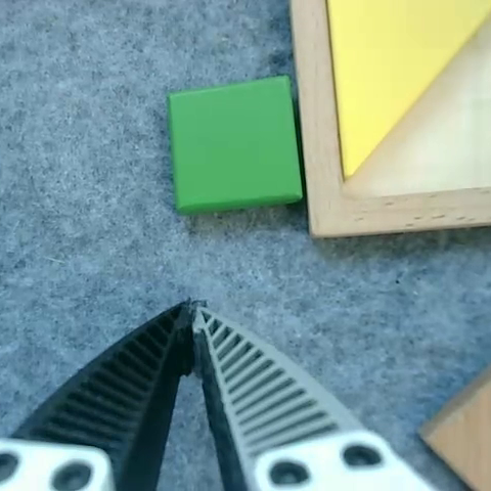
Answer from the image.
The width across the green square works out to 34 millimeters.
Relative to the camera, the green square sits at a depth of 123 millimeters.
